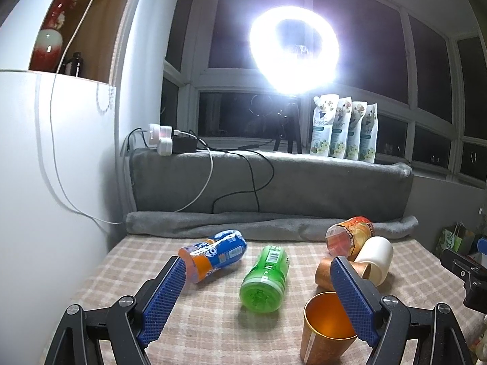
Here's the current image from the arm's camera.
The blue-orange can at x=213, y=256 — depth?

The camera is 34.5 cm from the blue-orange can at x=213, y=256.

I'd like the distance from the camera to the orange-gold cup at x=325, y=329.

Roughly 21.9 cm.

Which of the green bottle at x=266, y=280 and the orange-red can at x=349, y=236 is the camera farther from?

The orange-red can, by depth.

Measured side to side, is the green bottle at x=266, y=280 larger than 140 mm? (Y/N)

N

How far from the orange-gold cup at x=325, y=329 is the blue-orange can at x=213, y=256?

I get 21.6 cm.

